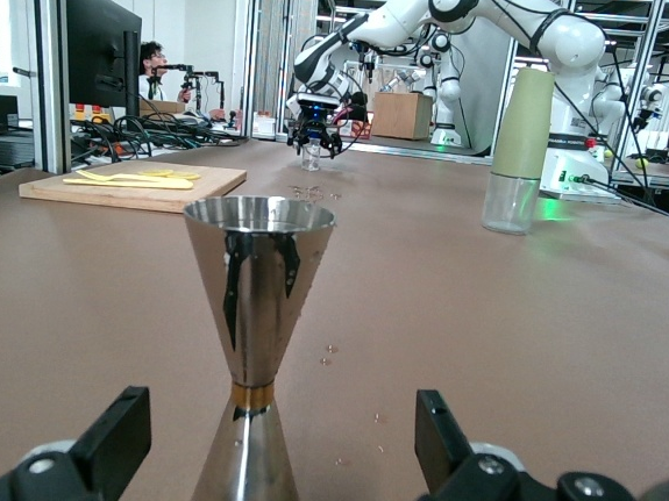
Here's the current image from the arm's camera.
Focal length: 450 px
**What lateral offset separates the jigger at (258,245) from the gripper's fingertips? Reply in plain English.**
The TCP must translate sideways to align with the jigger at (258,245), by 0.4 centimeters left.

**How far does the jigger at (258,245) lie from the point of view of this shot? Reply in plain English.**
The depth of the jigger at (258,245) is 12.0 centimeters.

